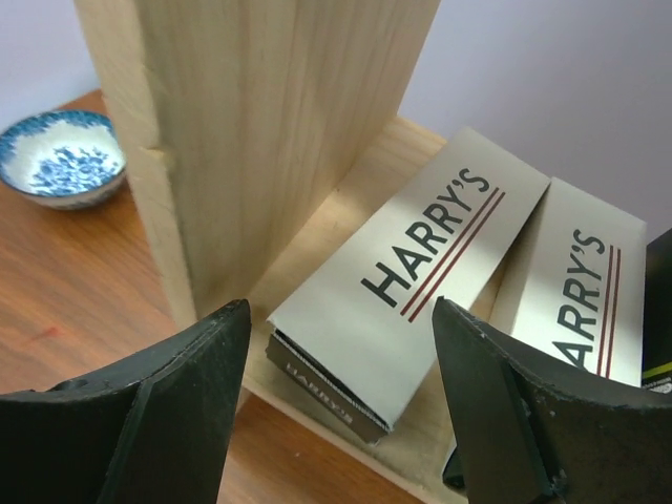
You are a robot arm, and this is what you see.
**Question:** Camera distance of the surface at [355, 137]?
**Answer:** 210 millimeters

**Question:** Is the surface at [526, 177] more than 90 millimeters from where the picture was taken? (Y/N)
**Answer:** Y

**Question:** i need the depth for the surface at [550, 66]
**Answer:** 295 millimeters

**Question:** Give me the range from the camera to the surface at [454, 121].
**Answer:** 359 millimeters

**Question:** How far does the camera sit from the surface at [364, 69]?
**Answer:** 164 millimeters

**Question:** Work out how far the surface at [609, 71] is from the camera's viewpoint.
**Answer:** 284 millimeters

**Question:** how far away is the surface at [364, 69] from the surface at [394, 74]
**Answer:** 56 millimeters

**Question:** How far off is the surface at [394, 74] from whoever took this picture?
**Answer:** 213 millimeters

